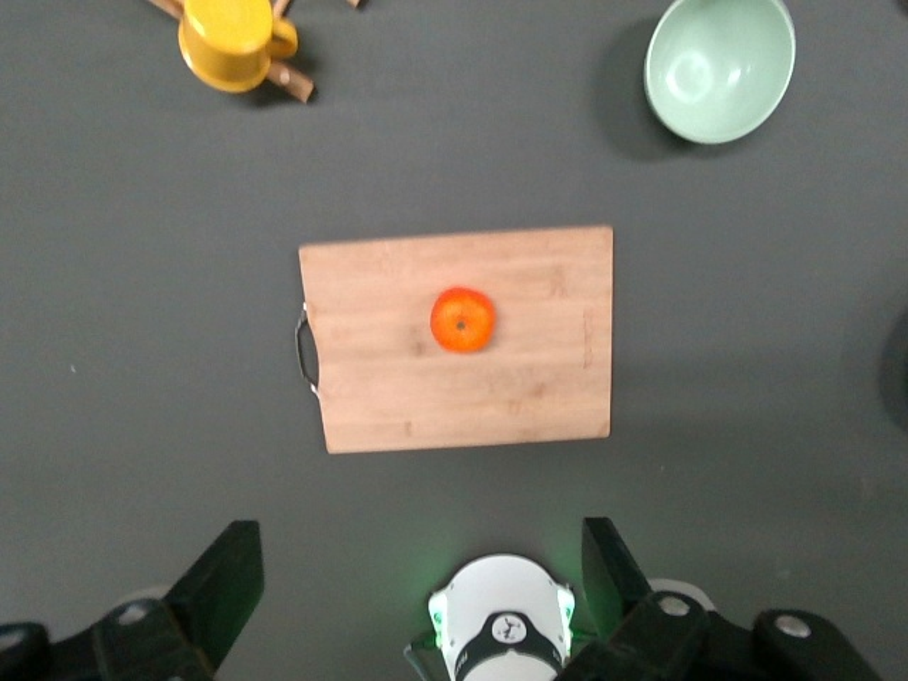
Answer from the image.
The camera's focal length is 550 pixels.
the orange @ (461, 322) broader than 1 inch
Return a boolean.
true

